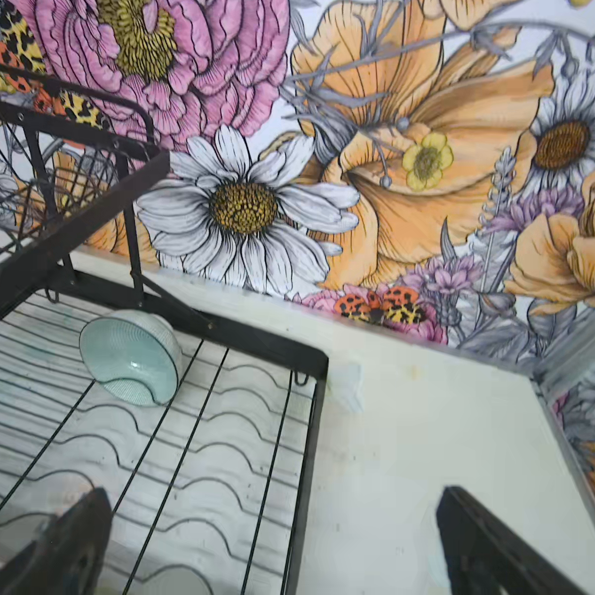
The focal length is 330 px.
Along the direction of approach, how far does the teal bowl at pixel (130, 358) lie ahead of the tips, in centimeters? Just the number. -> 26.4
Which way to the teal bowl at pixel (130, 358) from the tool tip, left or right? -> left
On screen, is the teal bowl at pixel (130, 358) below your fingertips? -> no
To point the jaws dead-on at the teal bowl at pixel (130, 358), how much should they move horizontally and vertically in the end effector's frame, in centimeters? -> left: 16.4, down: 12.8
